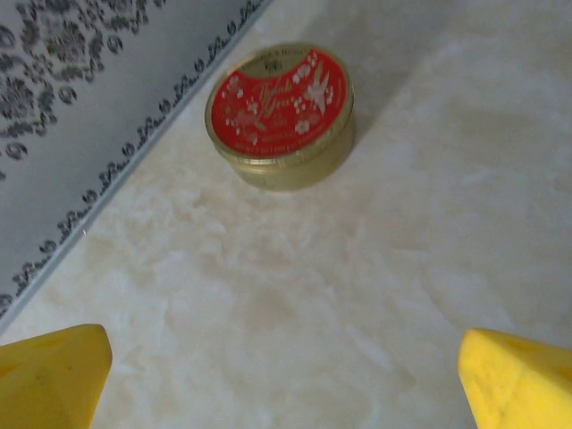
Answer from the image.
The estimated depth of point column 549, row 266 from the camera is 0.181 m.
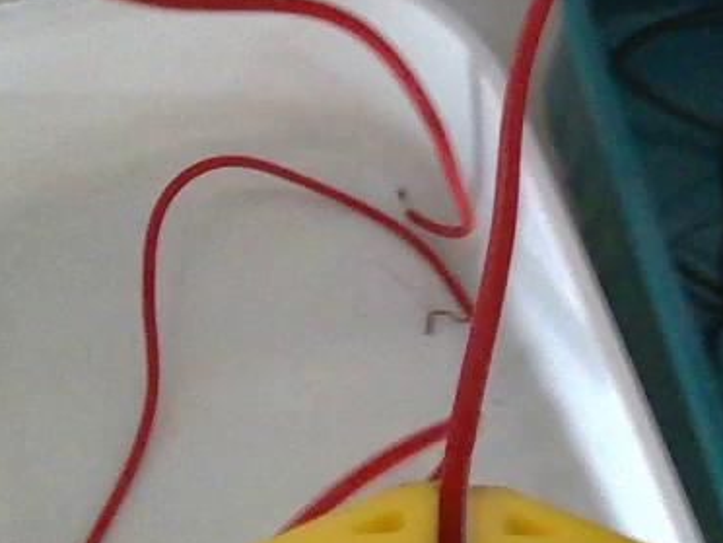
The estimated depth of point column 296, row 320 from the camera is 0.214 m.
